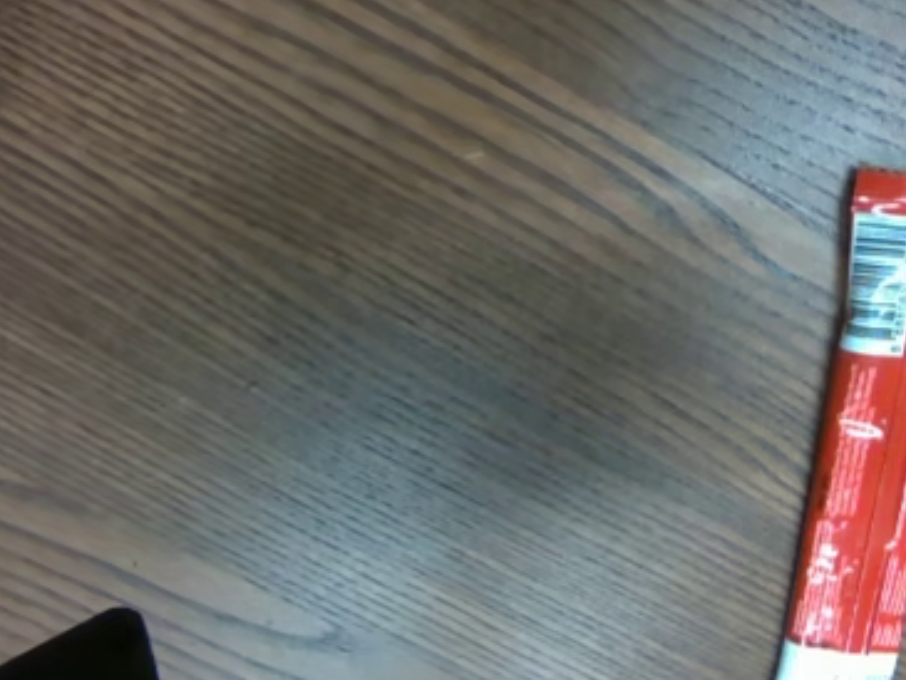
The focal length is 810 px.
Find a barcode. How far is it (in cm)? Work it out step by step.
Position in the image: (887, 234)
Edges: (874, 353), (889, 217)
Size in pixels = √((889 − 874)² + (353 − 217)²) = 137 px
Actual size ≈ 3.2 cm
Distance from the camera = focal length × actual size / size in pixels = 810 × 3.2 / 137 = 18.9 cm
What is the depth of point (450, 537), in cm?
22.3
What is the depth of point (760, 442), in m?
0.210
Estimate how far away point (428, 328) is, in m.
0.206
